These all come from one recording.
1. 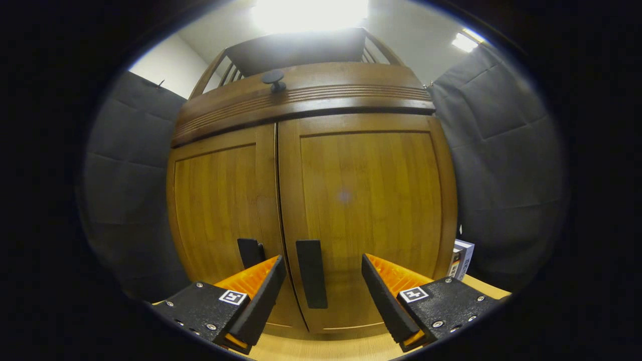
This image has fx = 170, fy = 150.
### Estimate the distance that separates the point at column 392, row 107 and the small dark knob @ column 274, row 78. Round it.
Best guess: 20 cm.

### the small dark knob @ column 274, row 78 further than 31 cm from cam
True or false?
False

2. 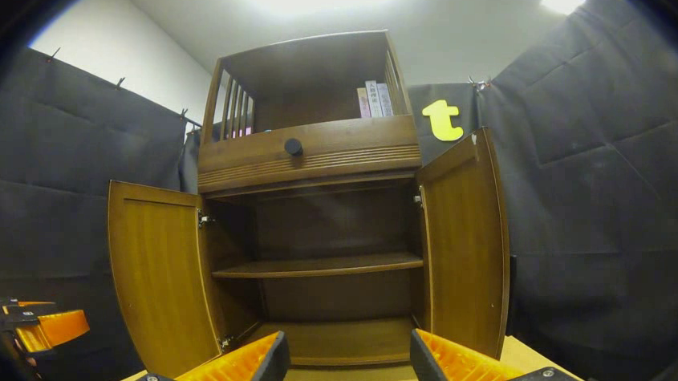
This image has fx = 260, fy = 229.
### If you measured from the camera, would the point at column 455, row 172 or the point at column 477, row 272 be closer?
Going with the point at column 477, row 272.

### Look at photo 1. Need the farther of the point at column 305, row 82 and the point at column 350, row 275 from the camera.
The farther one is the point at column 305, row 82.

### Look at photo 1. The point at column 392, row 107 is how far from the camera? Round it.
The point at column 392, row 107 sits about 22 cm away.

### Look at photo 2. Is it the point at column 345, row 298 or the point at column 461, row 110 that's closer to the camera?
That's the point at column 345, row 298.

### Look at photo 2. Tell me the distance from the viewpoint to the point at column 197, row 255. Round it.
Looks like 53 cm.

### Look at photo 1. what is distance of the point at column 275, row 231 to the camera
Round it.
21 cm or so.

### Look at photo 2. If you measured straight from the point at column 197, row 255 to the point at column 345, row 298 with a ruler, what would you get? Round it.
They're about 54 cm apart.

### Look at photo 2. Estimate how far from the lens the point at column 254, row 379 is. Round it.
It's roughly 8 cm from the lens.

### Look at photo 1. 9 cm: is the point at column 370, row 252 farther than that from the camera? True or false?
True

